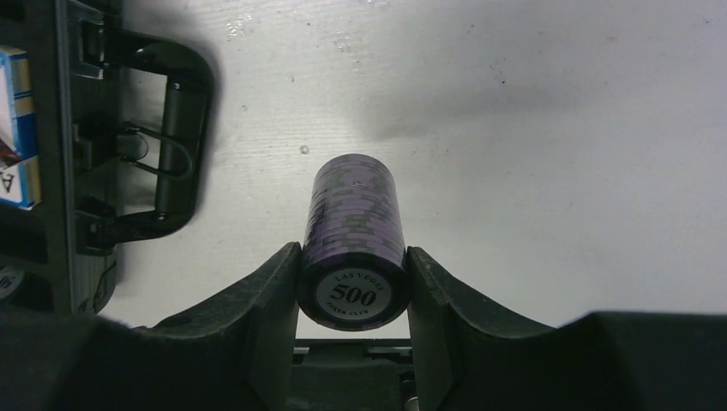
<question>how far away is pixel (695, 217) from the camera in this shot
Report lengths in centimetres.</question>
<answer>24.7</answer>
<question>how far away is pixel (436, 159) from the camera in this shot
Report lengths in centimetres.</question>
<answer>24.5</answer>
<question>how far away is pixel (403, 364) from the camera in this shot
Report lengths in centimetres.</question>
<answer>34.5</answer>
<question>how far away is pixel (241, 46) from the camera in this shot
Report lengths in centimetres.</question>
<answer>22.2</answer>
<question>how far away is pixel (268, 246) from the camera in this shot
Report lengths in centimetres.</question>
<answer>28.9</answer>
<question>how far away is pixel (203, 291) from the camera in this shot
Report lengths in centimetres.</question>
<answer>31.7</answer>
